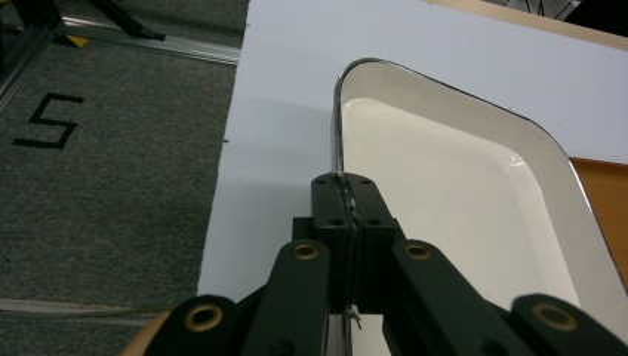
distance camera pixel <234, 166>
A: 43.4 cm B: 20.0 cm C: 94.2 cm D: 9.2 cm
B
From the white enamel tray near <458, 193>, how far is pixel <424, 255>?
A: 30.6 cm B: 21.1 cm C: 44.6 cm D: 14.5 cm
D
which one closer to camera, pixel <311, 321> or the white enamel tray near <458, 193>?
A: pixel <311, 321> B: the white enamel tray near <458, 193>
A
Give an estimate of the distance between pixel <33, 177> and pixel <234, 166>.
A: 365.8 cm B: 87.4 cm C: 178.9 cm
B
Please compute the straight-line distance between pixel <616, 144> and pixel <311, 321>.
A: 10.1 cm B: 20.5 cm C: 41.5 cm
C
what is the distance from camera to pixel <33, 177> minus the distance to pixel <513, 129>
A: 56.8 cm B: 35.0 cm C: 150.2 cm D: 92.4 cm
A
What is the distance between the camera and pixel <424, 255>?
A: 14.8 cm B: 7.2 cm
B
